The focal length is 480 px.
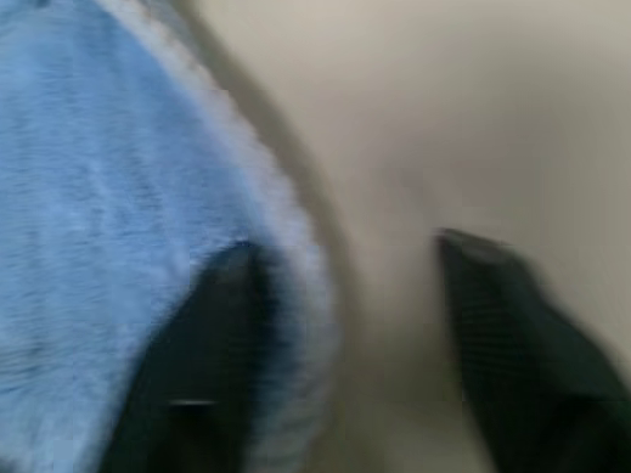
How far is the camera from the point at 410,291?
94 mm

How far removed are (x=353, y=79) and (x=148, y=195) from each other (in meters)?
0.050

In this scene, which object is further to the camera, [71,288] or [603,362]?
[71,288]

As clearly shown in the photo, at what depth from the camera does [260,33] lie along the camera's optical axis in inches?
4.11

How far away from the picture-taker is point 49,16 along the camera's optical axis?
10.5cm

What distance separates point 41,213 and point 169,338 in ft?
0.170

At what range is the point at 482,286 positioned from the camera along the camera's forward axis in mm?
84

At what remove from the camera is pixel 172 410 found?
0.205 ft

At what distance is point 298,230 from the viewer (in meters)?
0.093

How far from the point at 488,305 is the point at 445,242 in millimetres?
16

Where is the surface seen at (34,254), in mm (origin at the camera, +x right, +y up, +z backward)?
(-60, -4, -99)

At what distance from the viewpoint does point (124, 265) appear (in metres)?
0.097

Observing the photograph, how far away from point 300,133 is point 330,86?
0.014m

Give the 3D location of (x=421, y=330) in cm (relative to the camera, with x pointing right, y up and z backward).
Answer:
(2.0, -1.8, -9.2)

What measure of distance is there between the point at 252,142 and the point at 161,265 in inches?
1.21

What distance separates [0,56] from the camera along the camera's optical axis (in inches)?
4.19

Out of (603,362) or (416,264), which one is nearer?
(603,362)

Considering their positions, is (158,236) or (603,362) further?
(158,236)

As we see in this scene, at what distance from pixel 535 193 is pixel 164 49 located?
0.080 metres

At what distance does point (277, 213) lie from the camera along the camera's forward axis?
0.093 m

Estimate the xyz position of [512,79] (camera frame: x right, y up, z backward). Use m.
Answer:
(0.043, 0.034, -0.105)
